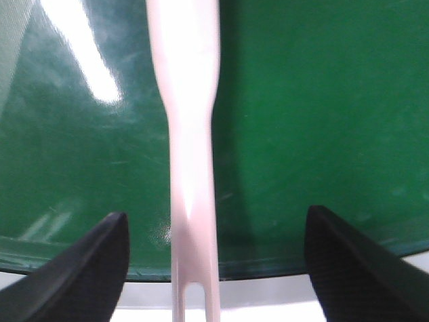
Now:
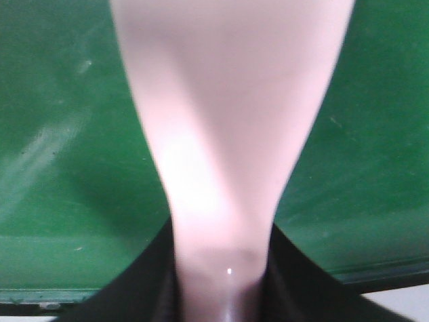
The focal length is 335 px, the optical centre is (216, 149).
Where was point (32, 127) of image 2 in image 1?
[100, 140]
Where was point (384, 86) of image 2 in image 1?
[287, 124]
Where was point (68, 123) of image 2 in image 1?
[121, 136]
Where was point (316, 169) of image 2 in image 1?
[259, 174]
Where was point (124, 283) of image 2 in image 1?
on the gripper
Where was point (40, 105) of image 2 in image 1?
[107, 127]
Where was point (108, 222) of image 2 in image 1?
[129, 210]
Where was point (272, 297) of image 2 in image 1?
on the gripper
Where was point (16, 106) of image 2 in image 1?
[94, 127]
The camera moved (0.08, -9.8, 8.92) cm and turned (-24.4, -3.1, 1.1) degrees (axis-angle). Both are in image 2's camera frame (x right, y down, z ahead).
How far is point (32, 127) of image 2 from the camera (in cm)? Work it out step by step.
Same point in image 1: (100, 140)
Lens distortion: small
With the camera's turn undone = (100, 140) rotated by (24.4, 3.1, -1.1) degrees = (107, -10)
Disparity in y = -10 - 127 = -137 px
Pixels from centre = -10 - 149 = -159 px
Depth = (focal length × move down - pixels from centre × move ahead) / disparity = (335 × (-9.8) - (-159) × 8.92) / (-137) = (-3283 - (-1418.28)) / (-137) = -1864.72 / (-137) = 13.6 cm
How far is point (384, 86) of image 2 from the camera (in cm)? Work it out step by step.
Same point in image 1: (287, 124)
Lens distortion: small
With the camera's turn undone = (287, 124) rotated by (24.4, 3.1, -1.1) degrees = (316, -38)
Disparity in y = -38 - 86 = -124 px
Pixels from centre = -38 - 149 = -187 px
Depth = (focal length × move down - pixels from centre × move ahead) / disparity = (335 × (-9.8) - (-187) × 8.92) / (-124) = (-3283 - (-1668.04)) / (-124) = -1614.96 / (-124) = 13.0 cm
